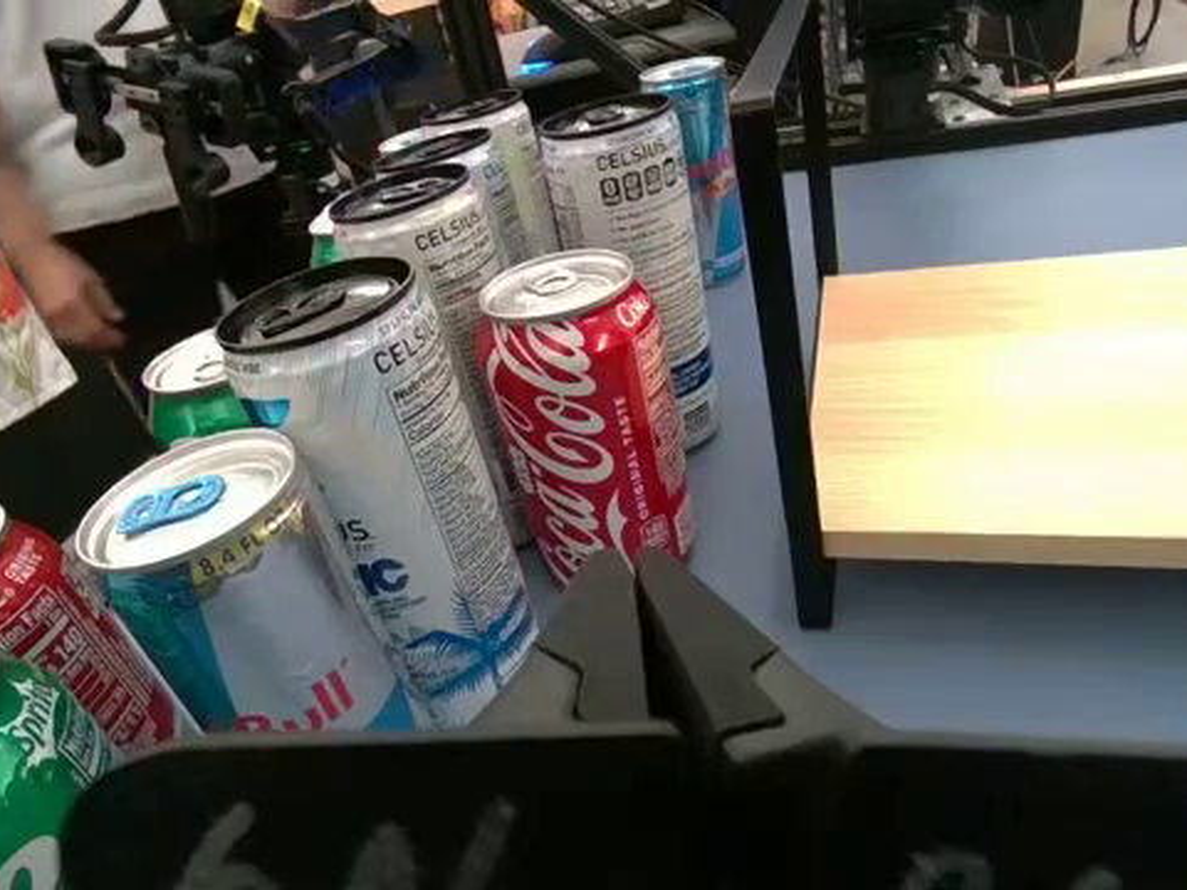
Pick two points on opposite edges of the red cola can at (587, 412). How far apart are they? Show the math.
Real size ~ 6.0 cm
Endpoints: (504, 430), (671, 396)
Apparent size = sqrt((671 - 504)**2 + (430 - 396)**2) = 170 px
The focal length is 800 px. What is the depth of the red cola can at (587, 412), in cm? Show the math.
Distance = focal length * real size / apparent size = 800 * 6.0 / 170 = 28.2 cm
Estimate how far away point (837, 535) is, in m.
0.26
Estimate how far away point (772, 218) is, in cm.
20.4
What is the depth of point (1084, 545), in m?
0.23
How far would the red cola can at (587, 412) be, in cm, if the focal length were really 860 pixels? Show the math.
Distance = focal length * real size / apparent size = 860 * 6.0 / 170 = 30.4 cm
